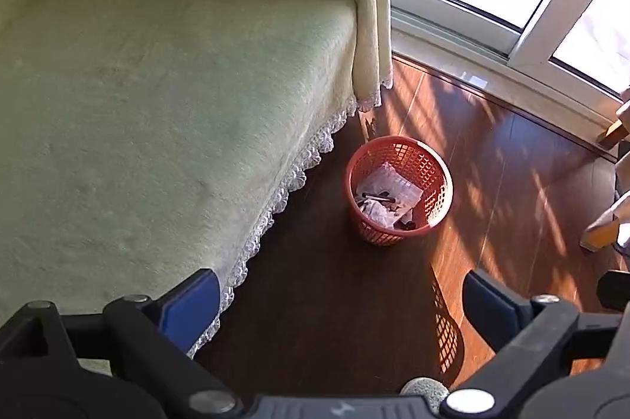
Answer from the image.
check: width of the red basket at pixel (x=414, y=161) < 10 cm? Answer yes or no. no
